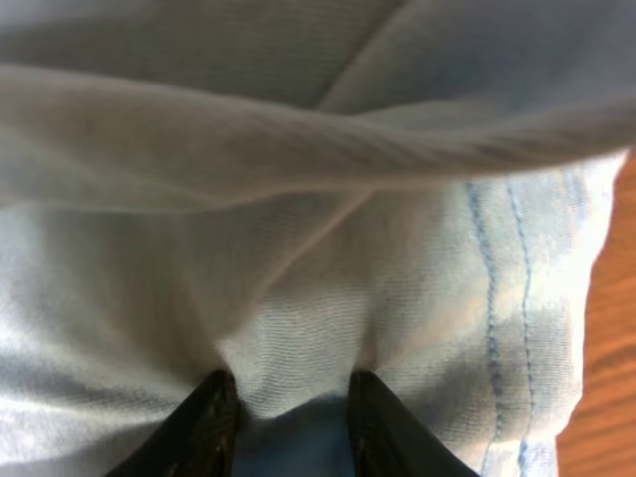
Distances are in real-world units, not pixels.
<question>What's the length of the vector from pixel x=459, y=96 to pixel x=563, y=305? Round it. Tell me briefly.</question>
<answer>Around 2 inches.</answer>
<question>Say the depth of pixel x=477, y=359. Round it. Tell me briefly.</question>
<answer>Pixel x=477, y=359 sits about 4 inches away.</answer>
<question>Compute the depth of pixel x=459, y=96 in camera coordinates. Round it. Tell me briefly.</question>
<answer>Depth: 3 inches.</answer>
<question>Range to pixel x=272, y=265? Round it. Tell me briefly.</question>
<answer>It's roughly 3 inches from the lens.</answer>
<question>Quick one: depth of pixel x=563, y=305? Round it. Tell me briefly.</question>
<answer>I'd say 4 inches.</answer>
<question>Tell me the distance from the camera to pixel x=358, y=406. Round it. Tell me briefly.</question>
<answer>It's roughly 3 inches from the lens.</answer>
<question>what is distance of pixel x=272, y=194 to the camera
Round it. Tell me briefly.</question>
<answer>I'd estimate 3 inches.</answer>
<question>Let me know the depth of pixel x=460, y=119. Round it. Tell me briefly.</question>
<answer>It's roughly 3 inches from the lens.</answer>
